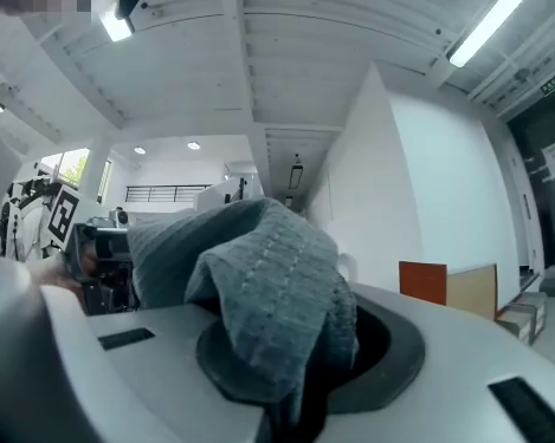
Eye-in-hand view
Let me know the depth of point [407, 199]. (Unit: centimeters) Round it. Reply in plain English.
Along the camera's viewing axis, point [407, 199] is 103 cm out.
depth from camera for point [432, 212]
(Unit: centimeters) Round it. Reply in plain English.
Along the camera's viewing axis, point [432, 212] is 93 cm out.
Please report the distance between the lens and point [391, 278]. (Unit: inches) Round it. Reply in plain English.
Measured from the camera, point [391, 278] is 51 in away.
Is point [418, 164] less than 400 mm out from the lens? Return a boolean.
False
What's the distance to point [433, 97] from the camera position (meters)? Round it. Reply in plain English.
The camera is separated from point [433, 97] by 1.07 m.
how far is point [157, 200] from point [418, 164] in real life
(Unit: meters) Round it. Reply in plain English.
The 3D distance between point [418, 164] and point [157, 200] comes to 9.71 m.
